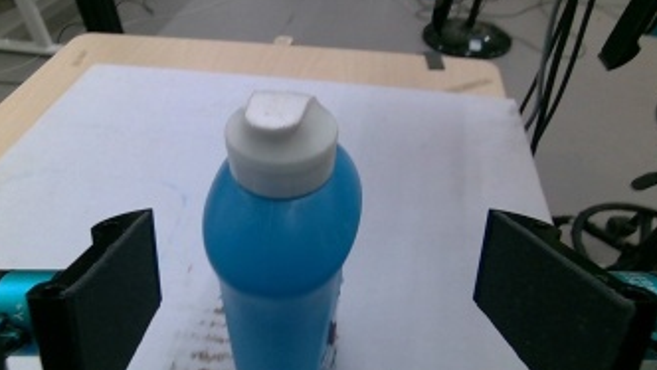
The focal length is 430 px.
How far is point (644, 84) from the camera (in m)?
1.69
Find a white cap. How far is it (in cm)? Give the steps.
Location: (281, 131)
Opposite edges: (226, 144), (335, 144)
Size in pixels = 335 - 226 = 109 px
True size: about 3.0 cm
Distance = focal length * true size / size in pixels = 430 * 3.0 / 109 = 11.8 cm
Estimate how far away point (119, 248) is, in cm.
8.4
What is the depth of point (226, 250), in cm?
13.0
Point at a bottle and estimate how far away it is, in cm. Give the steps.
Location: (285, 194)
Opposite edges: (209, 255), (340, 276)
Size in pixels = sqrt((340 - 209)^2 + (276 - 255)^2) = 133 px
True size: about 4.1 cm
Distance = focal length * true size / size in pixels = 430 * 4.1 / 133 = 13.3 cm
